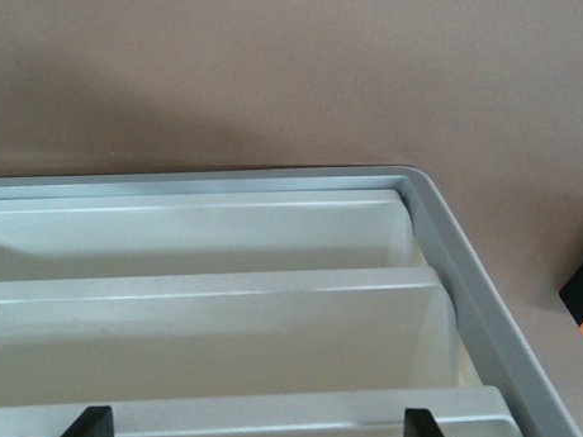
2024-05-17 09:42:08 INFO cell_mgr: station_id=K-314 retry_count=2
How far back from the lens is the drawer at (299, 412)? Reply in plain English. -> The depth is 15.3 cm.
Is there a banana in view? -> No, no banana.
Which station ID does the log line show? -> The log line shows station ID K-314.
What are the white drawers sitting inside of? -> A grey frame.
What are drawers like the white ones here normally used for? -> Storing small items.
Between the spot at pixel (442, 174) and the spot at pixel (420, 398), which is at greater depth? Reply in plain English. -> It's the spot at pixel (442, 174).
